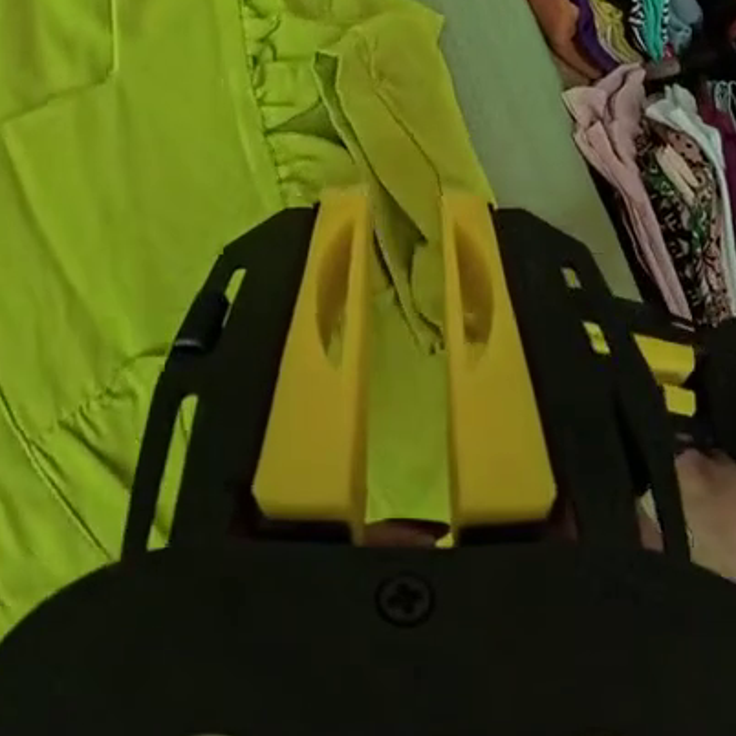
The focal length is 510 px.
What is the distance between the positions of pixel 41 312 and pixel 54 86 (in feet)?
0.271

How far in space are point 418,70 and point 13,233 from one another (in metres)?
0.243

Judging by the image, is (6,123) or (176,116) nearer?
(6,123)

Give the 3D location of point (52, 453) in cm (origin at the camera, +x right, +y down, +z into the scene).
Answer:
(-10.0, 3.3, 15.1)

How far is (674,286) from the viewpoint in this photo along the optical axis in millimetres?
567

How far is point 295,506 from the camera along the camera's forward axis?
0.071 meters

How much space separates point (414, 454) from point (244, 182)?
15.7 centimetres

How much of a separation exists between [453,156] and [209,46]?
6.37 inches

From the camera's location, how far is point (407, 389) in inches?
10.47

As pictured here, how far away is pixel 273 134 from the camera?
0.704 feet

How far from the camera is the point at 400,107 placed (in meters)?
0.262

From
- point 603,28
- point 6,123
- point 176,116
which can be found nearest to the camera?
point 6,123

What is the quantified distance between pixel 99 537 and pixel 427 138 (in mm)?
256

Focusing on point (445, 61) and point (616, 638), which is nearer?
point (616, 638)

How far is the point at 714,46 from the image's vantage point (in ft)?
2.436

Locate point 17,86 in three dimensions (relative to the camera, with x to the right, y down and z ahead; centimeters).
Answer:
(-12.9, -8.9, 14.0)

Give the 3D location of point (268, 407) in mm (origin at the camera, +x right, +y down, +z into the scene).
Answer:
(-15, 6, 80)

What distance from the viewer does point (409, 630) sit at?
2.15 inches

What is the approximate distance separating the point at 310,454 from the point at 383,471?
18.1 centimetres

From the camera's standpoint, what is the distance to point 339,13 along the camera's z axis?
23.9 cm

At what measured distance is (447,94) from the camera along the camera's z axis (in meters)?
0.298

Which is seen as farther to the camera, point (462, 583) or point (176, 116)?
point (176, 116)

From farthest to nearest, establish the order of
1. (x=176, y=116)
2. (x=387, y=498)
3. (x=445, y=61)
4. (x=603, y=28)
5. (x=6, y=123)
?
(x=603, y=28) → (x=445, y=61) → (x=387, y=498) → (x=176, y=116) → (x=6, y=123)
